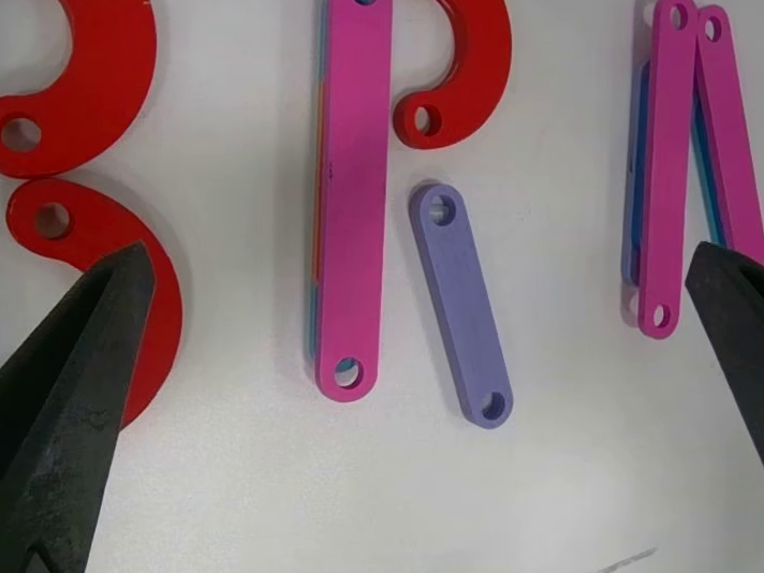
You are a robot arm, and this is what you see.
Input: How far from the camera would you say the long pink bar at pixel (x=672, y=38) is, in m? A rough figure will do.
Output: I'd estimate 0.26 m.
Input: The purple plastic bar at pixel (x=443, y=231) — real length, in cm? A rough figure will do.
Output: Best guess, 9 cm.
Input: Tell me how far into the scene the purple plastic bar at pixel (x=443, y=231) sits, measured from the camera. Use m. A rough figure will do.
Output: I'd say 0.23 m.
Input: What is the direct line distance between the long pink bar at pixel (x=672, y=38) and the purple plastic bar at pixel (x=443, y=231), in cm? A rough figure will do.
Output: I'd say 12 cm.
